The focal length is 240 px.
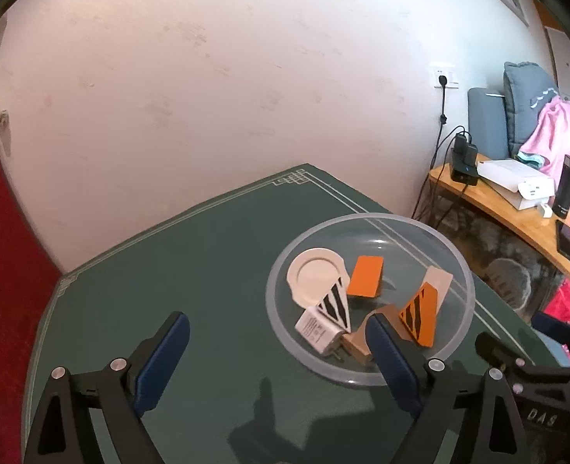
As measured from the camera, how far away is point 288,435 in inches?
5.85

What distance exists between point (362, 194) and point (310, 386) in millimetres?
337

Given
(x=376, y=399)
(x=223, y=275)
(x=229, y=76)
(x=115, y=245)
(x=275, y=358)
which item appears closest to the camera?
(x=376, y=399)

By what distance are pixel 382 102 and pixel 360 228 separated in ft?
1.594

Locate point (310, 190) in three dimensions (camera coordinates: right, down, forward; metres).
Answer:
(0.052, -0.084, 0.476)

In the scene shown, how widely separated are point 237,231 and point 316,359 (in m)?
0.285

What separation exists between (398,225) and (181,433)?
0.356 meters

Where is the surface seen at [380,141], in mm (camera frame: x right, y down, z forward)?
(283, -271, 635)

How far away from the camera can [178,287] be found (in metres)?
0.330

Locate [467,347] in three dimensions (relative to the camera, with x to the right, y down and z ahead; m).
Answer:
(0.185, 0.110, 0.167)

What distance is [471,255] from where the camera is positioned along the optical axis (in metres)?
0.617

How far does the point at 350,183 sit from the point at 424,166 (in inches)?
12.73

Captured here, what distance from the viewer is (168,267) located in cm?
37.4

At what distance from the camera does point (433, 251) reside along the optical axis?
262 mm

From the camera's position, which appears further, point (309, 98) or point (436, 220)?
point (436, 220)

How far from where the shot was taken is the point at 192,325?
0.267m

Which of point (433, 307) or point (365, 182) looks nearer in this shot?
point (433, 307)

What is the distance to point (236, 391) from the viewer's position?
192 millimetres

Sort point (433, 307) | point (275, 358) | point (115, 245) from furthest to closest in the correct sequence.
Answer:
point (115, 245), point (275, 358), point (433, 307)

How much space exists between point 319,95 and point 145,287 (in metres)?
0.567

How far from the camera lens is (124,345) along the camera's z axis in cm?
25.2

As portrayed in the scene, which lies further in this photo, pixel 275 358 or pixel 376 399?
pixel 275 358

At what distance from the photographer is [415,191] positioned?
0.770 metres
